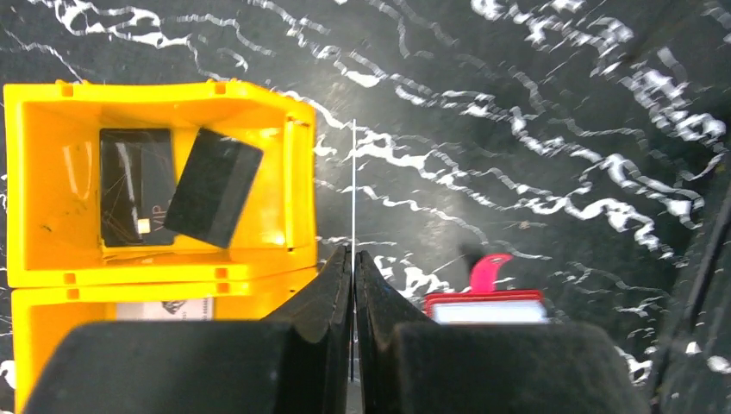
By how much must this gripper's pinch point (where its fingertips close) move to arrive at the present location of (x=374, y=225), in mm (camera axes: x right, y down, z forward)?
(16, -5, 166)

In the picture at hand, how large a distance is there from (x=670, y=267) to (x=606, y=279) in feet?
0.216

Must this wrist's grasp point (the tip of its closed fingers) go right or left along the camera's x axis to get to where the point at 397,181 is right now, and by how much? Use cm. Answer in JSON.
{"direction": "right", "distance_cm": 3.5}

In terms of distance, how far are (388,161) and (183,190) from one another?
16.7 cm

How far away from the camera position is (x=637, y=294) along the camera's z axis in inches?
13.45

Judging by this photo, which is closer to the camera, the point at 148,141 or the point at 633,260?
the point at 148,141

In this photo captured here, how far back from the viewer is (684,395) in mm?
353

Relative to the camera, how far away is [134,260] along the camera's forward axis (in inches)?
10.53

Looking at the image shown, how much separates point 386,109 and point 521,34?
139 mm

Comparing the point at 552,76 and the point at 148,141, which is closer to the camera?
the point at 148,141

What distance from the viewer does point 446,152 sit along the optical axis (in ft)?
1.050

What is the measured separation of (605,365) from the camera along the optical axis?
3.1 cm

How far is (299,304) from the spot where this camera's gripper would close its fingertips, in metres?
0.063

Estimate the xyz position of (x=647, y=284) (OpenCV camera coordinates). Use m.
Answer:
(0.269, 0.069, 0.343)

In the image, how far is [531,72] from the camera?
0.326 metres

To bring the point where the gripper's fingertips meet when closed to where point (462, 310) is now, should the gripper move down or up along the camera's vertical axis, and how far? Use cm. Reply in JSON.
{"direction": "down", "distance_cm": 6.5}

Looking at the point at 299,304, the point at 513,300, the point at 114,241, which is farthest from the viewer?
the point at 513,300

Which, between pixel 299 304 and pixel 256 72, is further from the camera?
pixel 256 72

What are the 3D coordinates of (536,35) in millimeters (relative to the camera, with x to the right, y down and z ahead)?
(157, -154, 325)

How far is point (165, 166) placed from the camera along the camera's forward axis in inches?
11.48

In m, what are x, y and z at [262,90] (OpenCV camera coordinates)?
(-0.061, -0.076, 0.237)

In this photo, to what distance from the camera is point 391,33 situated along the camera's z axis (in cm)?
31.3

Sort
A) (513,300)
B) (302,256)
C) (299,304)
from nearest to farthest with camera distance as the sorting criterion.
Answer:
(299,304) → (302,256) → (513,300)

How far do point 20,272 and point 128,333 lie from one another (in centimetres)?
25.5

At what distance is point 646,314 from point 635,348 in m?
0.034

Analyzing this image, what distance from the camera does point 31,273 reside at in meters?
0.216

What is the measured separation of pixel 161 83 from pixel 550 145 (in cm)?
33.3
